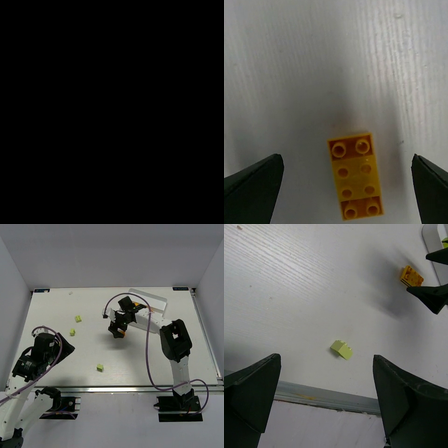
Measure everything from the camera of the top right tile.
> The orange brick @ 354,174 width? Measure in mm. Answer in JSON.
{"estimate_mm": 31}
